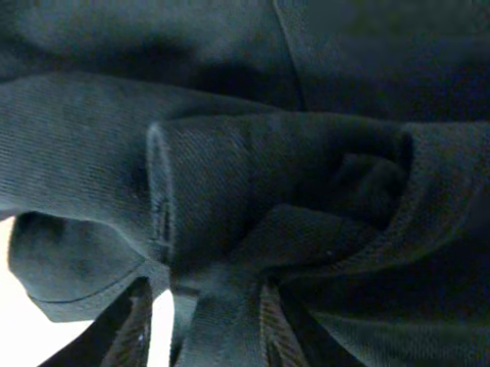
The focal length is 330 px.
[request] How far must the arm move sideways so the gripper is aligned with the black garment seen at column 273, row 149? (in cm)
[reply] right by 1.6
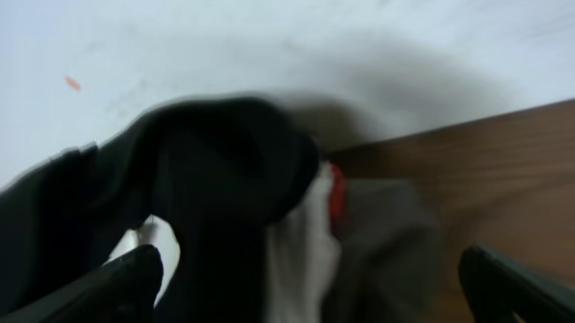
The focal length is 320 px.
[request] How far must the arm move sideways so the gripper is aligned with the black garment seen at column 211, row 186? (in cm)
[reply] left by 5.0
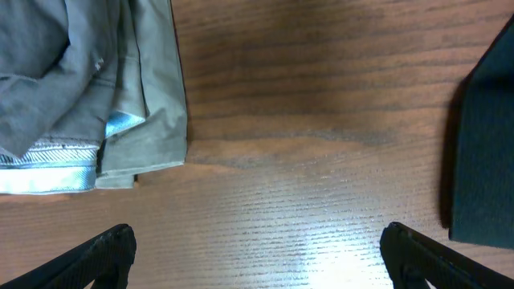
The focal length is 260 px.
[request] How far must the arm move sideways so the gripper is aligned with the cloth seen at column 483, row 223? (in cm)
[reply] right by 13.9
